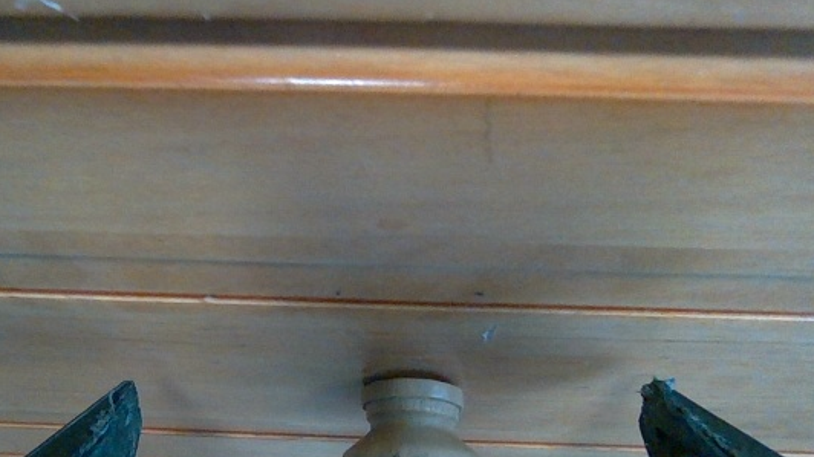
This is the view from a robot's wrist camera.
Prompt: how far is the knob at (x=410, y=442) off the gripper centerline, left or right (meters)?
Response: Right by 0.005m

Prompt: Along the gripper frame's vertical axis, how far is the knob at (x=410, y=442) from where the gripper points (meters)?
Response: Down by 0.004m

